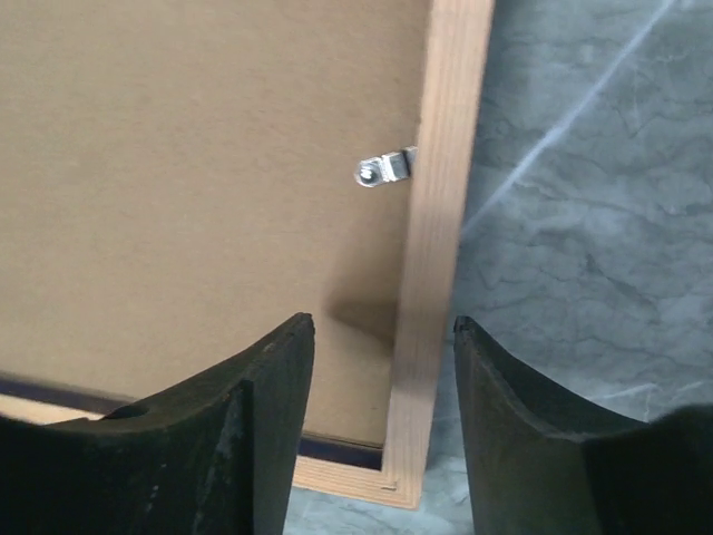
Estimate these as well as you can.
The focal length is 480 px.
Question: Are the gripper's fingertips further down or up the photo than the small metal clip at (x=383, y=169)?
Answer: down

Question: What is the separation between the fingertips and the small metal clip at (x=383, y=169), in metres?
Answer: 0.047 meters

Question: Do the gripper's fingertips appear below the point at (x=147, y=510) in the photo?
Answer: no

